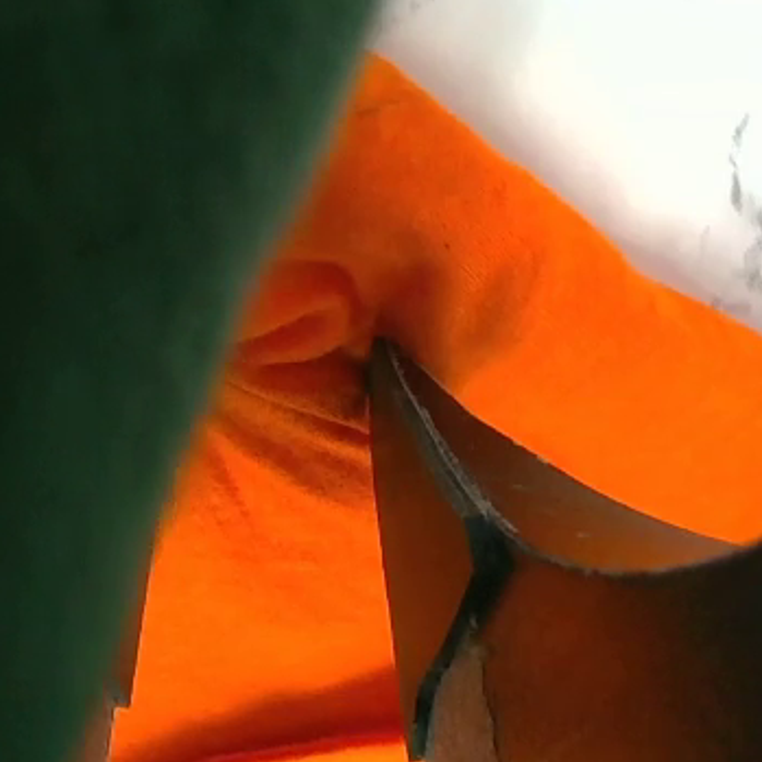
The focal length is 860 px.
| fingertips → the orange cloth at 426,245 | 3.6cm |
